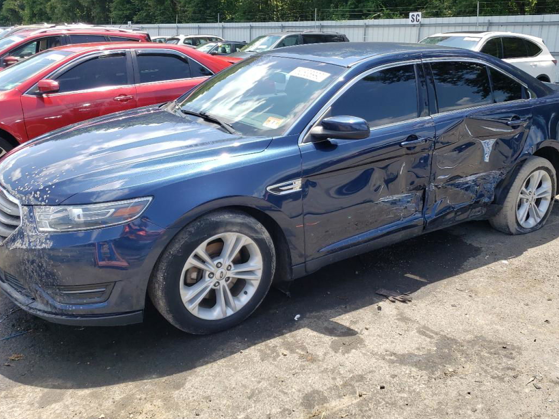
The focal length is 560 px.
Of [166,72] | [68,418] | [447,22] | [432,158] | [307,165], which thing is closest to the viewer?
[68,418]

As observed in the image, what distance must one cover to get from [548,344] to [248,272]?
6.13ft

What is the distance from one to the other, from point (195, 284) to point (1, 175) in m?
1.45

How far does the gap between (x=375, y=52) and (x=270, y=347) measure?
7.52 ft

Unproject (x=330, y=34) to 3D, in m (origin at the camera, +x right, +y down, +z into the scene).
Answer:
(1.43, -4.92, 15.62)

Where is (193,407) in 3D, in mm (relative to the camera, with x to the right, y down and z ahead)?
(-424, 982, 2832)

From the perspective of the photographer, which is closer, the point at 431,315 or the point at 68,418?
the point at 68,418

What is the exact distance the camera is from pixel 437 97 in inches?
168

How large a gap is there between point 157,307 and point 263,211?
83 cm

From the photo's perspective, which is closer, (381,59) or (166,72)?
(381,59)

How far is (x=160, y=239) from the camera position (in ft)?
10.0

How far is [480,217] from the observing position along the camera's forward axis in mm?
4803

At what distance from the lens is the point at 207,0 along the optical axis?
121 ft

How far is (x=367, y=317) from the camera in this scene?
370cm

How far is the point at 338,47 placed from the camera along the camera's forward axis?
4.54 meters

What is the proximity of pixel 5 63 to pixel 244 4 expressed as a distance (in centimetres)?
2750

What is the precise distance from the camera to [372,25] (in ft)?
68.5

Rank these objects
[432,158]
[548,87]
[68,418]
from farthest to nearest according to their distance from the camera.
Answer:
1. [548,87]
2. [432,158]
3. [68,418]

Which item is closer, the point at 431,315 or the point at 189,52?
the point at 431,315

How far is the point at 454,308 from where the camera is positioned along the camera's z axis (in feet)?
12.5

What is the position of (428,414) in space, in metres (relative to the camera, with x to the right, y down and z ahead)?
(0.73, 1.01, 2.79)

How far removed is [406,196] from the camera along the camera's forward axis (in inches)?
161

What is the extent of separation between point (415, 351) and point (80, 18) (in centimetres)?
5512
